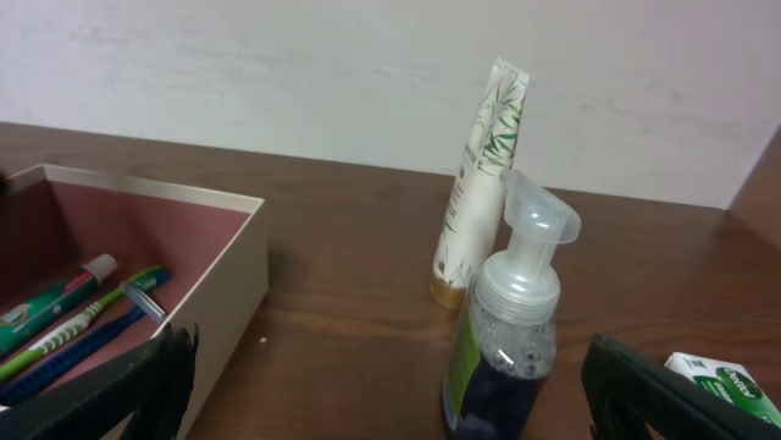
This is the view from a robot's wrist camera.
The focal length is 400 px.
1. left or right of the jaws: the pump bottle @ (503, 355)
Going by the photo, right.
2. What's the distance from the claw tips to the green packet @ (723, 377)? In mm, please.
approx 318 mm
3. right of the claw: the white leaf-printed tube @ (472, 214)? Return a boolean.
true
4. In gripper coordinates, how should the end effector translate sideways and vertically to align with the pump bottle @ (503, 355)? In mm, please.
Aligning the claw with the pump bottle @ (503, 355) in the gripper's frame takes 56 mm right and 69 mm down.
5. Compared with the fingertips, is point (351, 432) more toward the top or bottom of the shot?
Point (351, 432) is closer to the bottom edge than the fingertips.
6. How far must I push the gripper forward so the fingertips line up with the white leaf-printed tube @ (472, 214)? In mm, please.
Around 211 mm forward.
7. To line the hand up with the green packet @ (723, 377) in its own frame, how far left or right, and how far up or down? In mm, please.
It's 242 mm right and 151 mm down in the gripper's frame.
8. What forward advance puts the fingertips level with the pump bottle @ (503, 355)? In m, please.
0.075 m along the approach axis.
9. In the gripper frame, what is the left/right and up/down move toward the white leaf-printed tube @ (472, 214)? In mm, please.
Shift 65 mm right and 54 mm down.
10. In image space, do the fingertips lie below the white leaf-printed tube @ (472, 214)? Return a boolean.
True.
